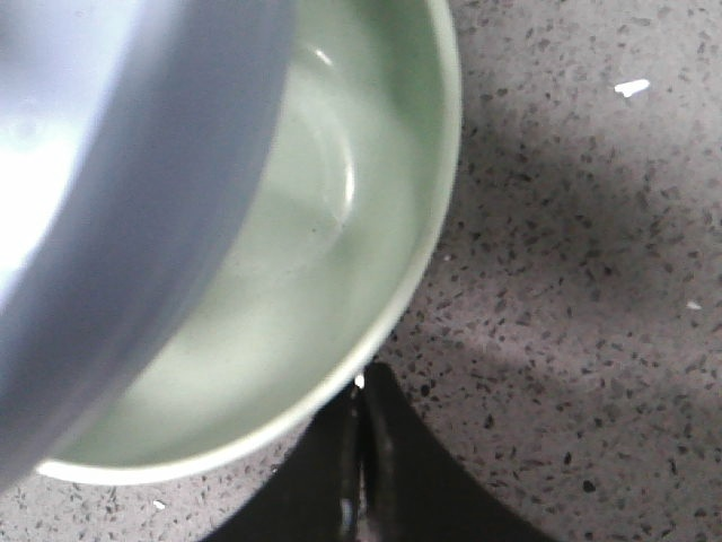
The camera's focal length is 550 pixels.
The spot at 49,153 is 2.7 centimeters above the countertop.
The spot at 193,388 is 3.2 centimeters above the countertop.
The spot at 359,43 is 2.8 centimeters above the countertop.
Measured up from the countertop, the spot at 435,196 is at 5.6 centimeters.
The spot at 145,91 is 1.9 centimeters above the countertop.
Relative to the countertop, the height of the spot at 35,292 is 3.4 centimeters.
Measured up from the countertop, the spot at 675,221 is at 0.0 centimeters.
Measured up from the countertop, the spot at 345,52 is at 2.4 centimeters.
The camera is 14.8 centimeters above the countertop.
